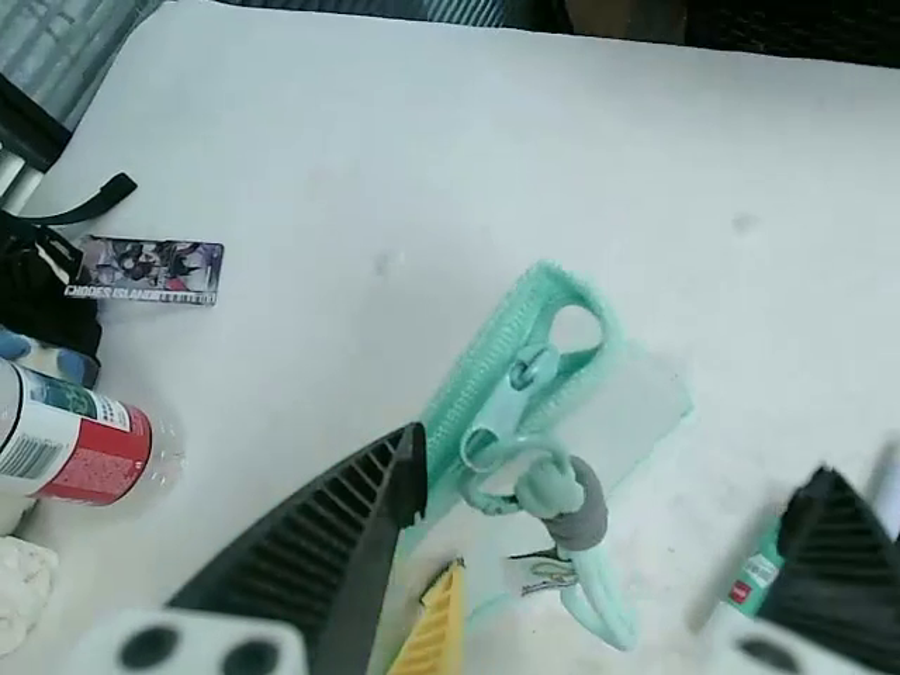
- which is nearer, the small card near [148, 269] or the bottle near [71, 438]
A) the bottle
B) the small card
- A
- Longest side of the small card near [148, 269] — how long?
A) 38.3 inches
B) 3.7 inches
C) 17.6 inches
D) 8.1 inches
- B
